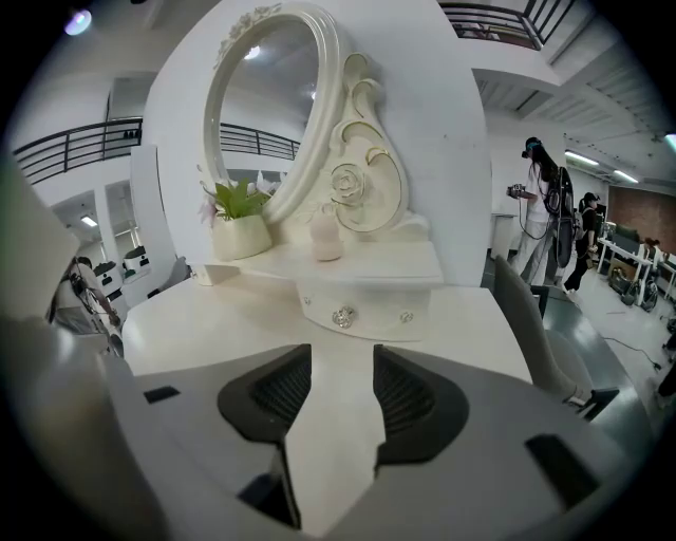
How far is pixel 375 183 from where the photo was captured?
0.730 ft

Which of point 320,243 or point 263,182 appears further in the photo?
point 263,182

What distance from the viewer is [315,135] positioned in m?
0.215

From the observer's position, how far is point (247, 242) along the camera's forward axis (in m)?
0.278

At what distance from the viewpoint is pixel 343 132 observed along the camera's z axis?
20.3cm

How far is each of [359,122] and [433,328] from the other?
1.010 feet

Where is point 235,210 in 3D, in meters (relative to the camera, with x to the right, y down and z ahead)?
(-0.198, -0.109, 0.256)

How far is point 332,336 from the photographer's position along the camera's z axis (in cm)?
19.9

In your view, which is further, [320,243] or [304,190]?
[304,190]

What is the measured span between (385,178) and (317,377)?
27.1 cm

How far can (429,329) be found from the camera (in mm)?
183

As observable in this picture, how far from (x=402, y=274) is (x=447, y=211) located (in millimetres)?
176

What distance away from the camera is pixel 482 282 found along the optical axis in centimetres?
24.2

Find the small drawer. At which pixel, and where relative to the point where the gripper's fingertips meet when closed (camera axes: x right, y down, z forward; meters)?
(364, 313), offset (0.032, -0.006, 0.062)

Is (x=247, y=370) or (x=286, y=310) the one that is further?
(x=286, y=310)

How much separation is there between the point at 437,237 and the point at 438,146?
0.487 ft

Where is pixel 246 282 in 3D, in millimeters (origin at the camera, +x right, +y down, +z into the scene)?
(-262, 36, 403)

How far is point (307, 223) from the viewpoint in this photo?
30.4cm
